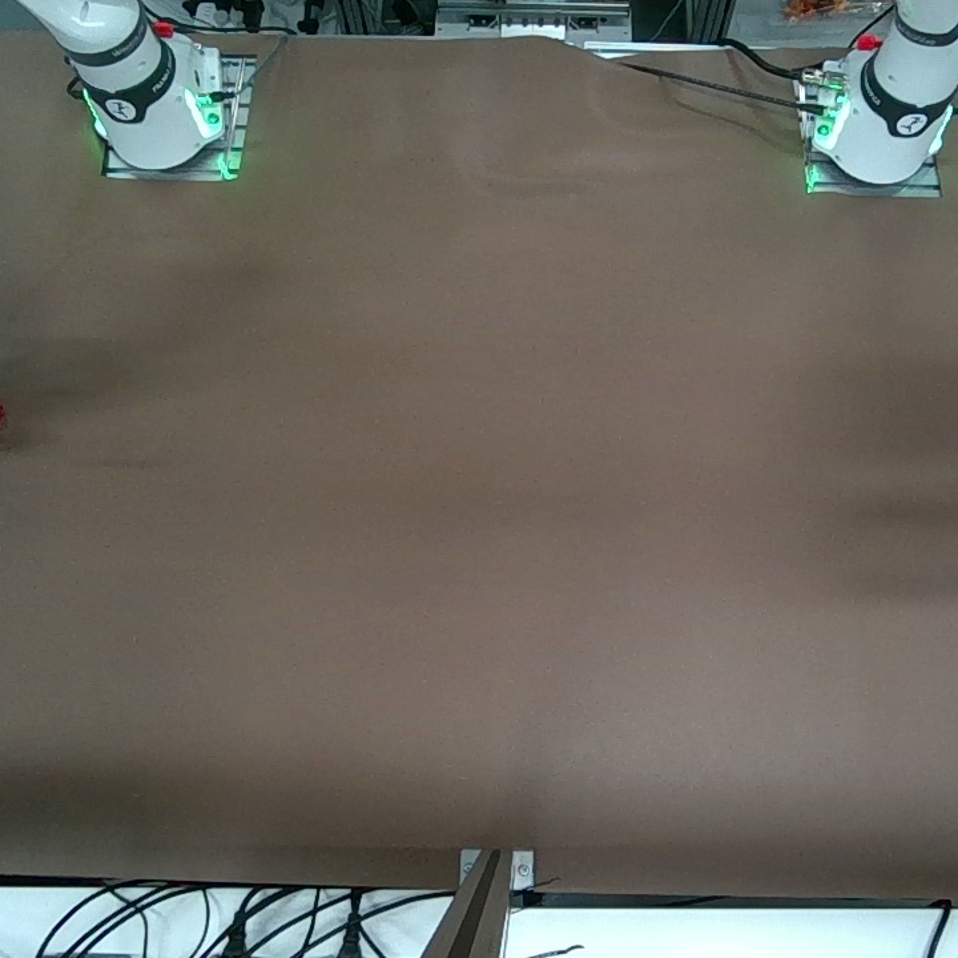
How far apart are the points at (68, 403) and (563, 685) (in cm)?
73.7
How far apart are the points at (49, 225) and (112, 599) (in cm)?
55.8
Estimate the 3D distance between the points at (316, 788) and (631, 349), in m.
0.673
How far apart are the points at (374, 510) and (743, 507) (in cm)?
46.5
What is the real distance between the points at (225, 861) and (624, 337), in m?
0.802
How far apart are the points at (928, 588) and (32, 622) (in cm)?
108.7
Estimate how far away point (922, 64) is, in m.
1.062
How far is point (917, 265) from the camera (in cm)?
120.4
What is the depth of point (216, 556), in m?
1.073
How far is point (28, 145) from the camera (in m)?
1.275
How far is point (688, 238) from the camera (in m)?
1.216
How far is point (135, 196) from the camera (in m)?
1.245
